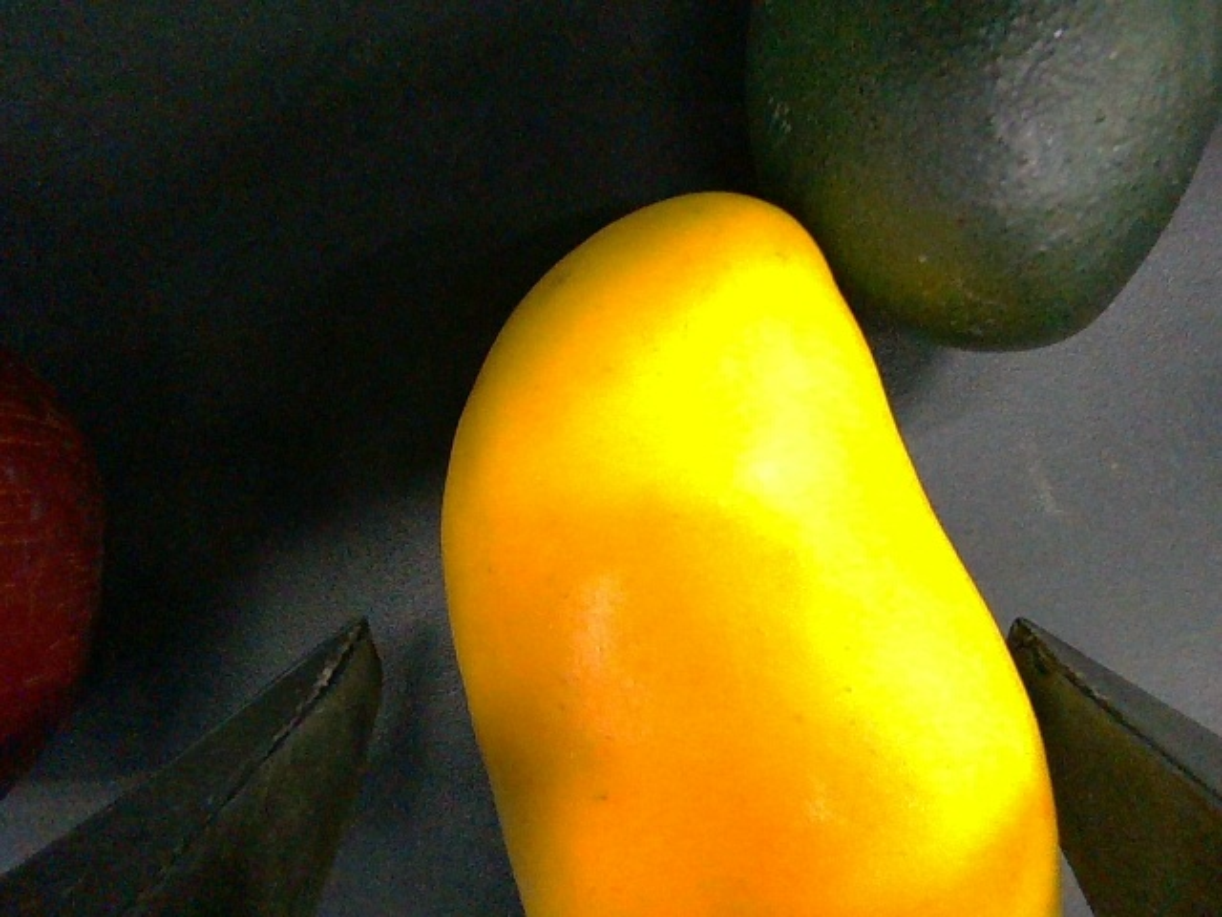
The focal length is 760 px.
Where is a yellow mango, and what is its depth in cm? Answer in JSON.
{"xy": [726, 612], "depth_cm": 7.2}
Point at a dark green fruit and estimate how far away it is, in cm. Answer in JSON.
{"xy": [974, 155], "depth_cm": 8.2}
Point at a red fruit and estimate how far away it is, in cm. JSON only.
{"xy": [39, 554], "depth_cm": 8.6}
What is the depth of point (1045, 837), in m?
0.08
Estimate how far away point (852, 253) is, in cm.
9.3
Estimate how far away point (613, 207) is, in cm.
13.0
